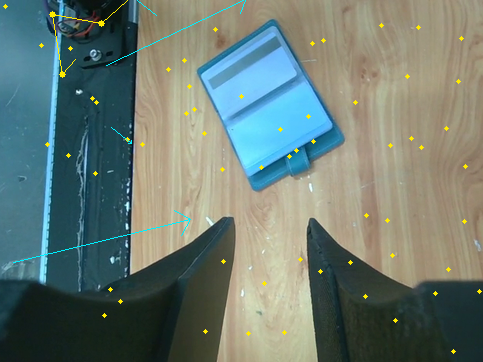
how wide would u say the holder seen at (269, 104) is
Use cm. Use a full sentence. In reality, the holder seen at (269, 104) is 9.9 cm wide.
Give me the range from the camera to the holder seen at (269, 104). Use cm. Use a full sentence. From where the picture was taken, the holder seen at (269, 104) is about 33.5 cm away.
